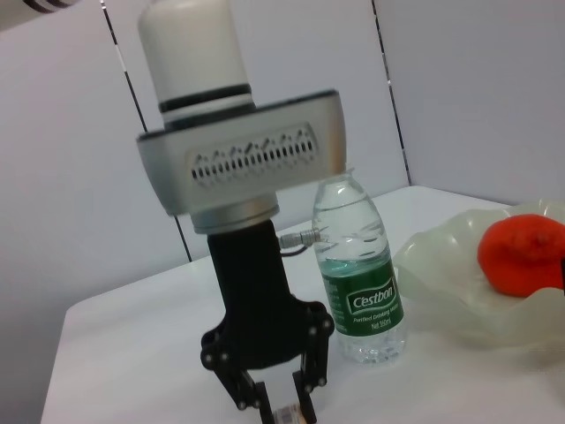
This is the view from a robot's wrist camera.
Q: Checking: how far is pixel (x=247, y=39) from my camera right now?
A. 83 cm
B. 157 cm
C. 299 cm
D. 43 cm
A: A. 83 cm
Q: In this picture, how far from the camera is pixel (x=470, y=269)?
A. 28 cm
B. 53 cm
A: B. 53 cm
Q: camera to pixel (x=201, y=58) longer than camera to pixel (x=551, y=186)?
A. Yes
B. No
A: B. No
Q: Could you estimate how far pixel (x=552, y=381) is from the camera?
A. 19 cm
B. 37 cm
A: B. 37 cm
Q: What is the distance between the camera and pixel (x=123, y=49)?
A. 111 cm
B. 78 cm
C. 39 cm
D. 55 cm
A: B. 78 cm
Q: distance from camera to pixel (x=395, y=45)?
A. 287 cm
B. 86 cm
C. 157 cm
A: B. 86 cm
